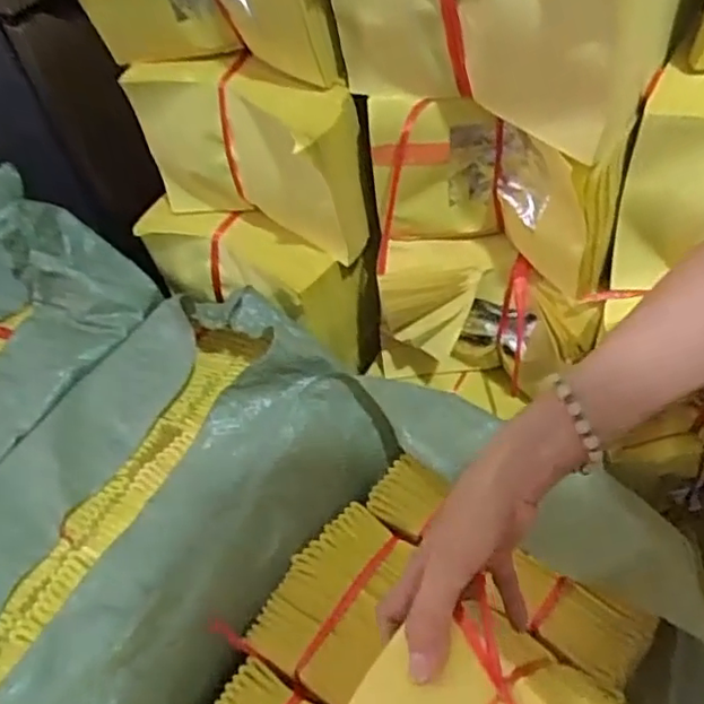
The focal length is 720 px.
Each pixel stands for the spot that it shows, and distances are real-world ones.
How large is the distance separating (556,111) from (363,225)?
245 mm

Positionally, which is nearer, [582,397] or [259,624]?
[582,397]

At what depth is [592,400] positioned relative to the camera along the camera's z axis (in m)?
0.40

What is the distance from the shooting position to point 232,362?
72.4 cm

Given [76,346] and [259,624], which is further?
[76,346]

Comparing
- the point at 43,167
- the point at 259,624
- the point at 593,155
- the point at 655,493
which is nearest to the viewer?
the point at 593,155

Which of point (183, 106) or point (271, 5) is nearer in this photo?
point (271, 5)

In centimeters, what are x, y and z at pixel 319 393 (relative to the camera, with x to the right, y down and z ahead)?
(-2.8, 3.6, 61.3)

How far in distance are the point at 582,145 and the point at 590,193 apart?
0.153 feet

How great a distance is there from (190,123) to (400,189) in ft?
0.68

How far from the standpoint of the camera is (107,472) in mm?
657

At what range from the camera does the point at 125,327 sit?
76.6 centimetres

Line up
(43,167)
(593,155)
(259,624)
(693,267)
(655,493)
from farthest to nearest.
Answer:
(43,167)
(655,493)
(259,624)
(593,155)
(693,267)

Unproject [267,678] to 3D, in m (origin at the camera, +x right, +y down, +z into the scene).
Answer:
(-0.063, 0.244, 0.539)

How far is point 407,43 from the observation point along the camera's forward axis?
547mm

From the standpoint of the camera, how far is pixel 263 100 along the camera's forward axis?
62.2 cm

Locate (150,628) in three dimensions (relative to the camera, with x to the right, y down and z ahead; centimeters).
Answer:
(-14.3, 19.8, 51.7)

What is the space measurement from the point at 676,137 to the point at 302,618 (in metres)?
0.45

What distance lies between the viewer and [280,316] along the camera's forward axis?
69.3 centimetres

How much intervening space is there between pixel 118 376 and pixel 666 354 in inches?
20.71

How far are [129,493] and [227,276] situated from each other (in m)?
0.25

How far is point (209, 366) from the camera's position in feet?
2.37

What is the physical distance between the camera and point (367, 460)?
0.62 meters
